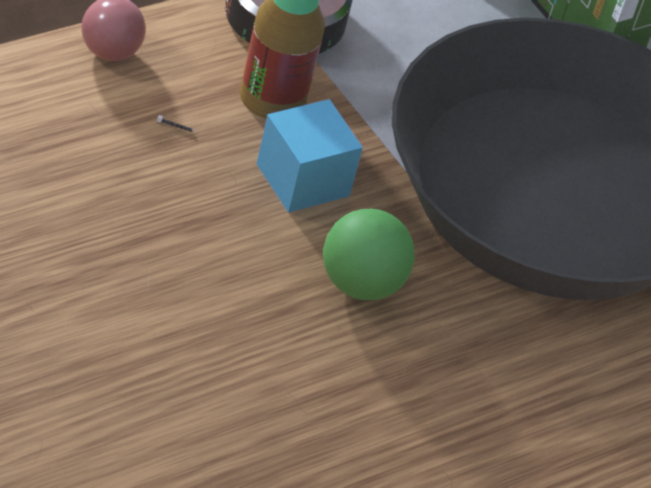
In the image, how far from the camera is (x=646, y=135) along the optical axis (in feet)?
5.320

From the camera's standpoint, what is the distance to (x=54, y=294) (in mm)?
1436

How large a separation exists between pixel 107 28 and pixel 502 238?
293 mm

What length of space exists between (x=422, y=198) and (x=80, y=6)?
1465mm

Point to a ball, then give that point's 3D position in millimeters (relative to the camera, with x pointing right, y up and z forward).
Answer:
(113,29), at (-139, 140, 1551)

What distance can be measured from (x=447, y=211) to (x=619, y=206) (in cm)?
12.0

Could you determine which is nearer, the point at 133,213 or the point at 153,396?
the point at 153,396

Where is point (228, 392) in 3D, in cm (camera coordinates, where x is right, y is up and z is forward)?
(-5.8, -8.8, 140.9)

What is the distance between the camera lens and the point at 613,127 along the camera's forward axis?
162.1cm

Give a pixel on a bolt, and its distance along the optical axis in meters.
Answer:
[173, 124], 1.548 meters

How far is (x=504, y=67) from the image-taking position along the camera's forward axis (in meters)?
1.622

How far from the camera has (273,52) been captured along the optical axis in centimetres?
153.0

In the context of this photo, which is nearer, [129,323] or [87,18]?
[129,323]

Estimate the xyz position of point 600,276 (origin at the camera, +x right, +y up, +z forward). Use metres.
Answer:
(0.177, -0.021, 1.523)

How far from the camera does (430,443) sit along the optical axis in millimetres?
1411

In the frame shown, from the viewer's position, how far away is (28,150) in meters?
1.513

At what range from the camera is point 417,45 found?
1648mm

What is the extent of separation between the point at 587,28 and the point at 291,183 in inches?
10.18
